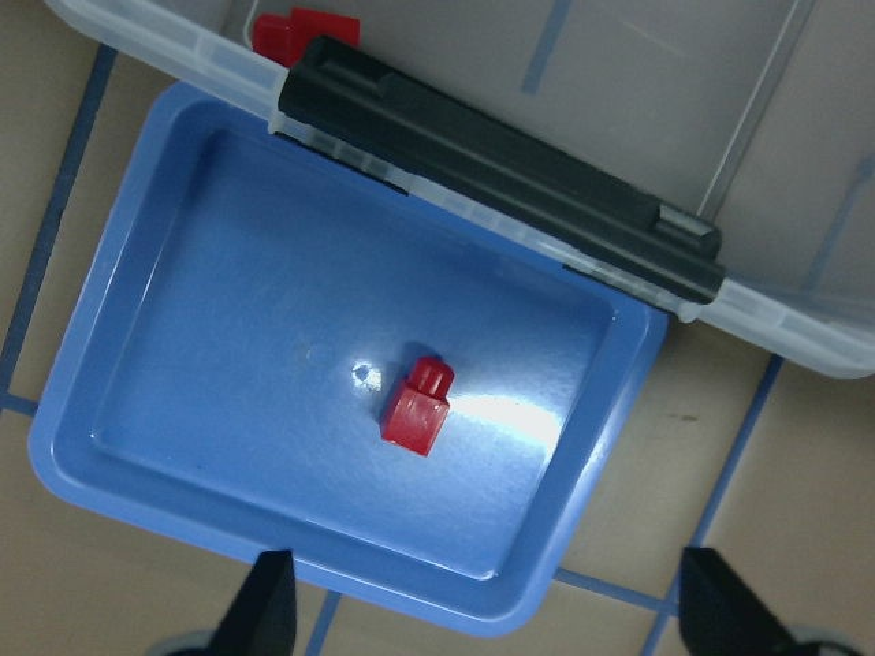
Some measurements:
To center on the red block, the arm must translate left.
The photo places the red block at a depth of 39.0 cm.
